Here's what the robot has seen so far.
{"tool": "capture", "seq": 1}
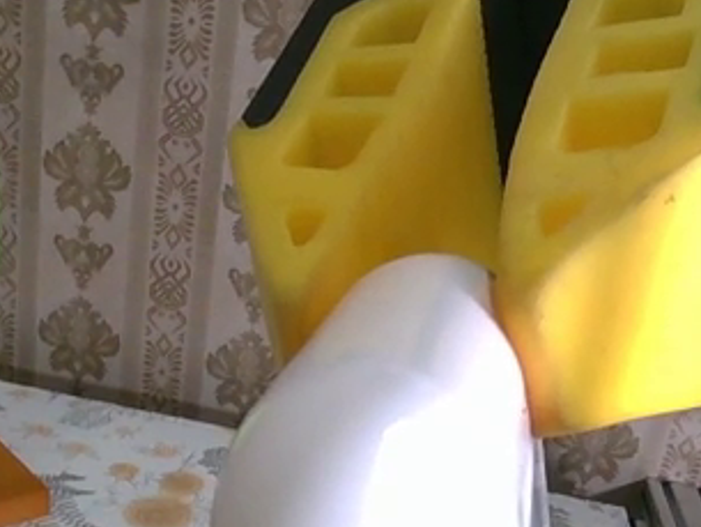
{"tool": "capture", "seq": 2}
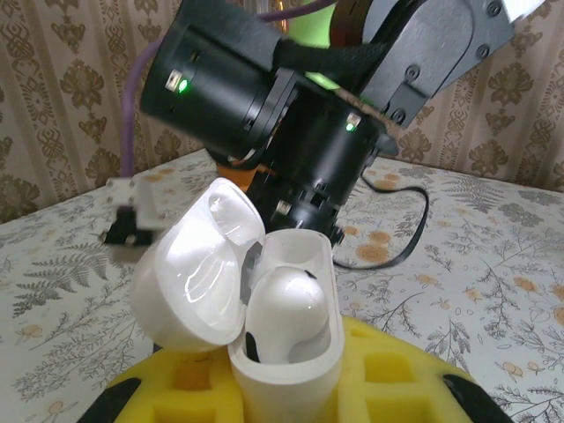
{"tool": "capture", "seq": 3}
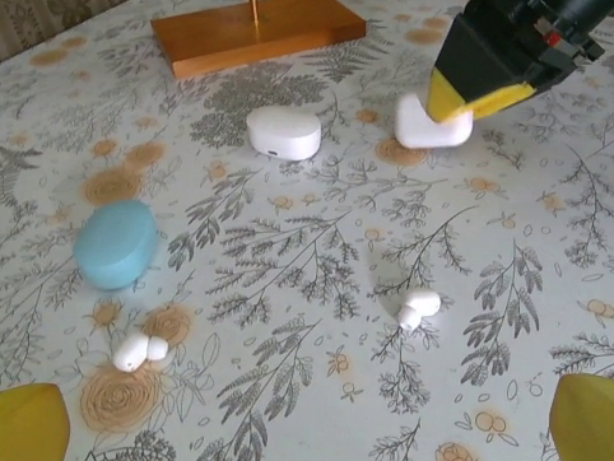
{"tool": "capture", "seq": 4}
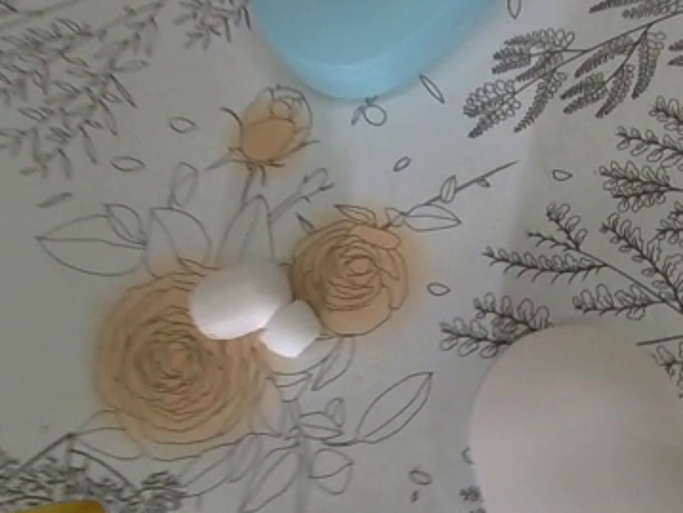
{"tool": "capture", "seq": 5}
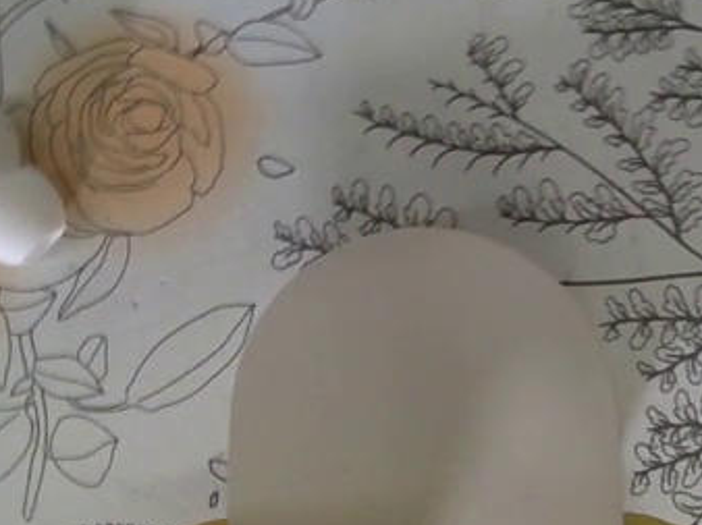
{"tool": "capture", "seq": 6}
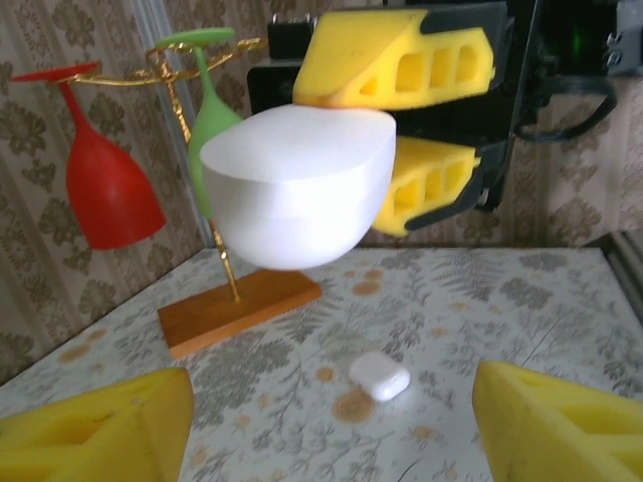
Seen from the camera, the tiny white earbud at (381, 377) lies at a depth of 36.3 cm.
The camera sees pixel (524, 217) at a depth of 62.1 cm.
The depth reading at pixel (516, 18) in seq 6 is 13.1 cm.
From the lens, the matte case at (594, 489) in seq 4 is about 12.6 cm away.
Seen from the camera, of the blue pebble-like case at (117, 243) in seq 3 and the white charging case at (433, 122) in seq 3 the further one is the white charging case.
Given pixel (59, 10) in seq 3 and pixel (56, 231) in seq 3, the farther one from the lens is pixel (59, 10) in seq 3.
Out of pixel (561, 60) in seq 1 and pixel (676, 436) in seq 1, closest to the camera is pixel (561, 60) in seq 1.
